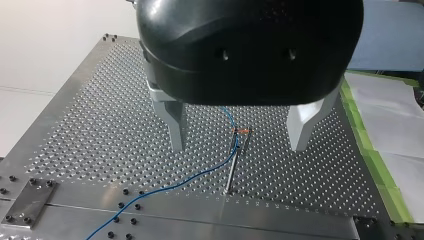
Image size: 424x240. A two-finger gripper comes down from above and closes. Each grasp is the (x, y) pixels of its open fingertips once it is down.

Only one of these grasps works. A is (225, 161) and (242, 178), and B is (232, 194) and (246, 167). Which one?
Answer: A

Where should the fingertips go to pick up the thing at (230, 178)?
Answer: [[225, 169], [239, 173]]

